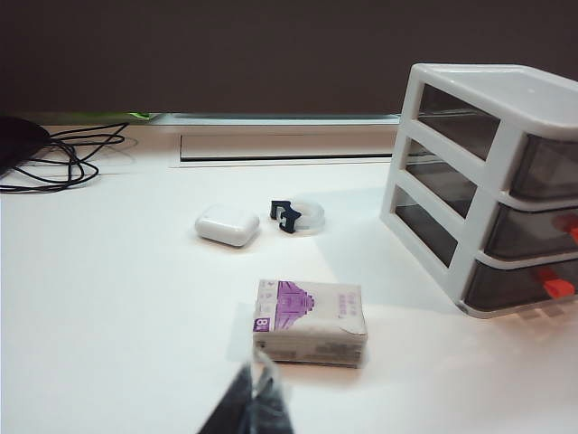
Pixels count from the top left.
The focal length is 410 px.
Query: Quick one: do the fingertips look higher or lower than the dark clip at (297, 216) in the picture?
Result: lower
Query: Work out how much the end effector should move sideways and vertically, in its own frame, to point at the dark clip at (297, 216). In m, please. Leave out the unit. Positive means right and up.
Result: +0.007, -0.116
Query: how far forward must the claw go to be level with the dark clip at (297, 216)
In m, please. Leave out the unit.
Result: 0.291
